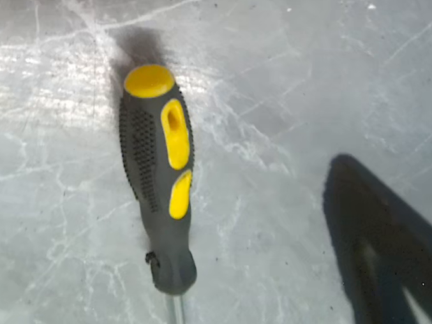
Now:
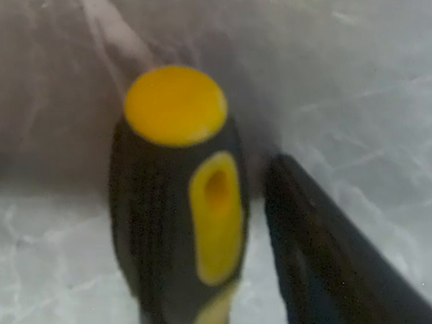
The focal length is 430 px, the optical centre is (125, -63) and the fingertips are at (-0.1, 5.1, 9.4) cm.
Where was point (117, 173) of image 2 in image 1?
[123, 121]
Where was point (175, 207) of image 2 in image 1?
[154, 128]
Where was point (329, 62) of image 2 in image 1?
[226, 54]
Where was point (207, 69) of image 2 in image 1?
[162, 64]
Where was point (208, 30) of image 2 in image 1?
[162, 44]
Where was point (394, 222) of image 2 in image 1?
[276, 143]
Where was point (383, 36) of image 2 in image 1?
[251, 36]
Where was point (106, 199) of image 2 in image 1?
[115, 154]
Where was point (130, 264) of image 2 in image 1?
[133, 167]
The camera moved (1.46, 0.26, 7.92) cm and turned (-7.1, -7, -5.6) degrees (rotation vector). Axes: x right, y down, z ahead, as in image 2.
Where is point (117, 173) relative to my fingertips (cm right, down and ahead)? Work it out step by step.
Match in image 1: (123, 121)
Lens distortion: small
Corrected for the turn = (123, 121) rotated by (7.1, 7, 5.6) degrees = (160, 63)
Shift in y = 63 - 173 = -110 px
Pixels from centre = 63 - (-63) = 126 px
Depth = (focal length · move down - pixels from centre · move ahead) / shift = (430 · 0.26 - 126 · 7.92) / (-110) = (111.8 - 997.92) / (-110) = -886.12 / (-110) = 8.1 cm
Right of the camera ≈ -0.2 cm
Down from the camera ≈ 4.1 cm
From the fingertips = (right, down, depth) - fingertips = (-0.2, 4.1, 8.1) - (-0.1, 5.1, 9.4) = (-0.1, -1.0, -1.3) cm
Between the fingers? maybe
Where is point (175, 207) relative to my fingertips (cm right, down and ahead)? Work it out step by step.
Match in image 1: (154, 128)
Lens distortion: small
Corrected for the turn = (154, 128) rotated by (7.1, 7, 5.6) degrees = (189, 74)
Shift in y = 74 - 207 = -133 px
Pixels from centre = 74 - (-63) = 137 px
Depth = (focal length · move down - pixels from centre · move ahead) / shift = (430 · 0.26 - 137 · 7.92) / (-133) = (111.8 - 1085.04) / (-133) = -973.24 / (-133) = 7.3 cm
Right of the camera ≈ 0.8 cm
Down from the camera ≈ 4.3 cm
From the fingertips = (right, down, depth) - fingertips = (0.8, 4.3, 7.3) - (-0.1, 5.1, 9.4) = (0.9, -0.8, -2.1) cm
Between the fingers? maybe
